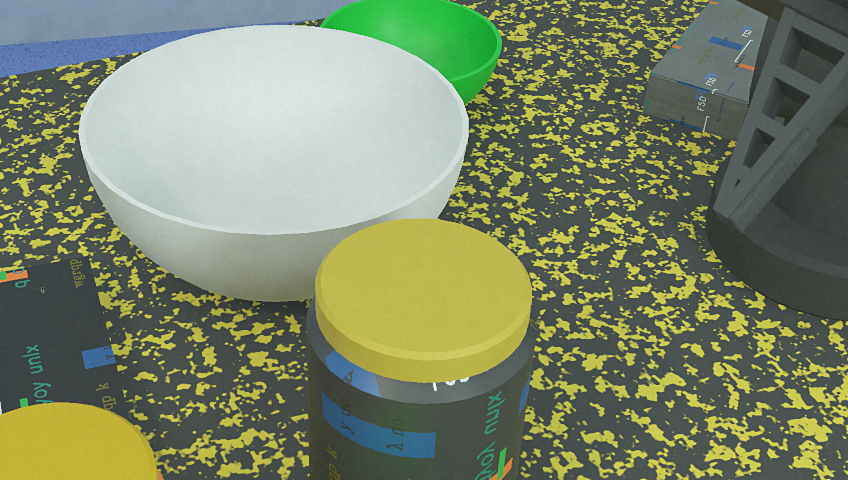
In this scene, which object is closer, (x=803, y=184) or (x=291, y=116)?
(x=803, y=184)

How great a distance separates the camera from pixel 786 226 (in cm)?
62.4

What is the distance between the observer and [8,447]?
1.228 feet

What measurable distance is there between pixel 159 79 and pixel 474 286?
28.4 centimetres

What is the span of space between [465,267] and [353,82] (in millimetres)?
253

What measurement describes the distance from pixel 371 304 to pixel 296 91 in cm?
28.0

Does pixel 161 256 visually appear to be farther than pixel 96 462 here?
Yes

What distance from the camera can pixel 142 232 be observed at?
1.790ft

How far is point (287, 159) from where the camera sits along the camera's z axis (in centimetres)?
68.7

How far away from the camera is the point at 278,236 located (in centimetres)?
52.4

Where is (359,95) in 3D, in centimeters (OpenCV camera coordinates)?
(-3.7, -8.3, 68.1)

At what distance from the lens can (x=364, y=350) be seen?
42.1 cm

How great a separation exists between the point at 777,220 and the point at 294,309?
0.844 ft

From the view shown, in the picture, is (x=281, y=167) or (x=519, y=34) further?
(x=519, y=34)

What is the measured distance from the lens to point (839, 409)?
56.9 centimetres

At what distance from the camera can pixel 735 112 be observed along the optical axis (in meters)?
0.740

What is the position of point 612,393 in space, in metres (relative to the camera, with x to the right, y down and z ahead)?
(0.090, 0.074, 0.570)
